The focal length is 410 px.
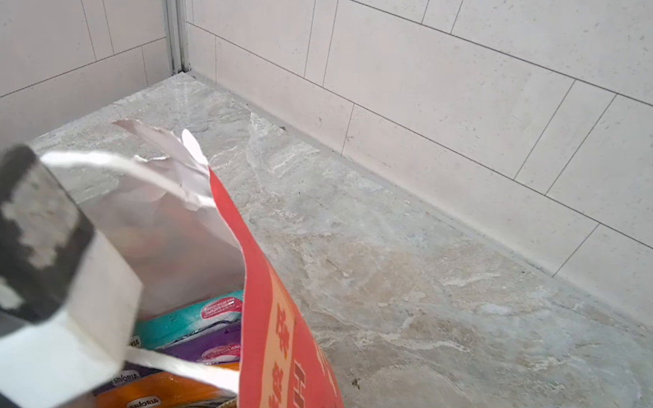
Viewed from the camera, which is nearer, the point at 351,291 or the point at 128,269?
the point at 128,269

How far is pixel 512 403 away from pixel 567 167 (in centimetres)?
25.5

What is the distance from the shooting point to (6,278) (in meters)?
0.07

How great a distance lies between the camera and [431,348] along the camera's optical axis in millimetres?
456

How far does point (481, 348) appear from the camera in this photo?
1.536 ft

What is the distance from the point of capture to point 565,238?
0.56m

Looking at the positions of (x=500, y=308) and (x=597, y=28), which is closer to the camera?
(x=597, y=28)

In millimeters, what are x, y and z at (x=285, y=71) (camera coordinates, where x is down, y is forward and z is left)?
(-204, 705, 77)

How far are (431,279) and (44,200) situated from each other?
1.603ft

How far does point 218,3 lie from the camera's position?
72.9 centimetres

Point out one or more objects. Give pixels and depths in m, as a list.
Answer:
- red paper bag [287, 361]: 0.138 m

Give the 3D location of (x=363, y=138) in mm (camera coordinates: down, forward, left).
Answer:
(-91, 674, -49)

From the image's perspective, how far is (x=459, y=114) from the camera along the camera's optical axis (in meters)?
0.57

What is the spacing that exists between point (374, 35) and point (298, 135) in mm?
201

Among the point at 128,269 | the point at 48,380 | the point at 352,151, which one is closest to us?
the point at 48,380

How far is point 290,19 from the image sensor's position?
65.6 centimetres

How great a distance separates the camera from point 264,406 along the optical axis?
0.11 metres

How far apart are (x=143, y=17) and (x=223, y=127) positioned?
0.898 ft
